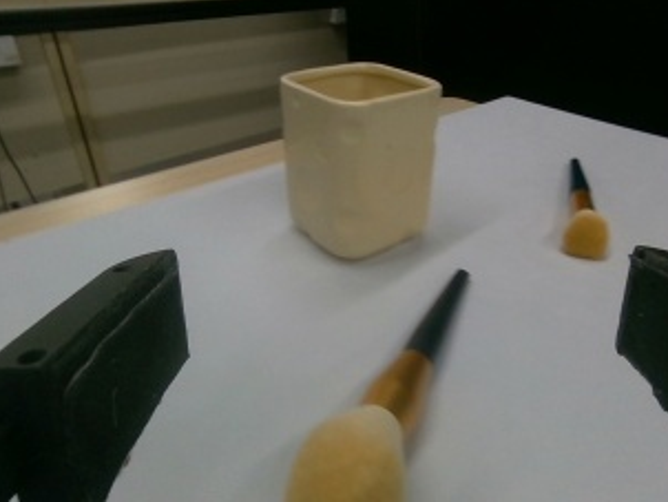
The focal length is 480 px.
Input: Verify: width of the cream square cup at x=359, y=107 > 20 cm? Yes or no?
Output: no
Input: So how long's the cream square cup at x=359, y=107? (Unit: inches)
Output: It measures roughly 5.4 in.
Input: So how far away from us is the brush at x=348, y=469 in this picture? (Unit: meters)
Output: Approximately 0.156 m.
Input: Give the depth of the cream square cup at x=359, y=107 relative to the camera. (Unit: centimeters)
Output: It's 25.9 cm away.
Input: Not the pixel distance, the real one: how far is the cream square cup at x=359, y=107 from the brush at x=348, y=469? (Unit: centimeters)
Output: 17.9 cm or so.
